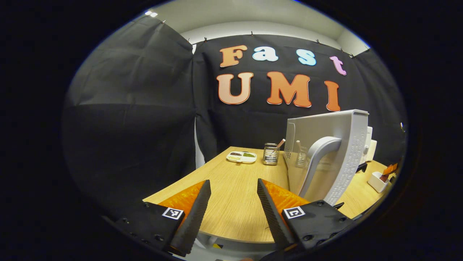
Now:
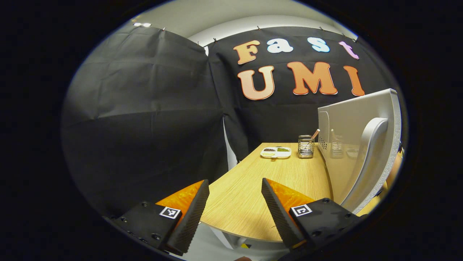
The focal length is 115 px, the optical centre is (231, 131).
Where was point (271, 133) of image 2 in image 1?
[239, 138]
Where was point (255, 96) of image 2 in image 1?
[229, 100]
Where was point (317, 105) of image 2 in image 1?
[288, 116]
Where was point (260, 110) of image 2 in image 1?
[232, 115]
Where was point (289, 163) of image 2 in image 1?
[253, 168]
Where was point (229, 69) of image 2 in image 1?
[210, 70]
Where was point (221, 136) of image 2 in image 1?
[191, 136]
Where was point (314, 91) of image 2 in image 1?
[288, 102]
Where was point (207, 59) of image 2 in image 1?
[191, 58]
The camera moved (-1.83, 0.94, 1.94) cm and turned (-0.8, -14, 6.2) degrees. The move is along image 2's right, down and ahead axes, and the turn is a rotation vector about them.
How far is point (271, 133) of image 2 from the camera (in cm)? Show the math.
Match in image 1: (239, 138)
Lens distortion: small
Corrected for the turn = (239, 138) rotated by (0.8, 14, -6.2) degrees = (269, 134)
Disparity in x = 269 - 271 = -2 px, too small to triangulate
Depth by eye ~ 90.0 cm
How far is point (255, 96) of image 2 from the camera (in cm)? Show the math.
Match in image 1: (229, 100)
Lens distortion: too large to triangulate
Depth by eye ~ 86.8 cm
